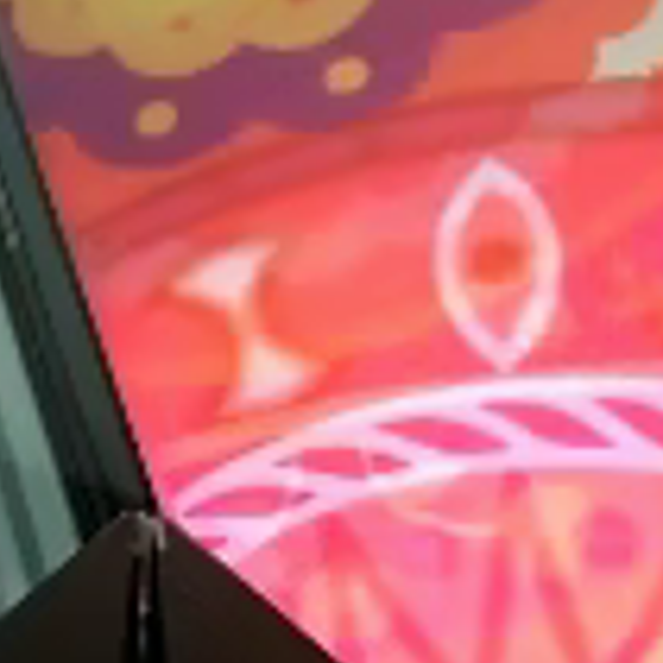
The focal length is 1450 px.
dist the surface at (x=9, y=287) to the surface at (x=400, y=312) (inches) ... 6.4
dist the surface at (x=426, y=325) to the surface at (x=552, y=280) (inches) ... 1.8
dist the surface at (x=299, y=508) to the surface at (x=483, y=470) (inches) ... 2.4
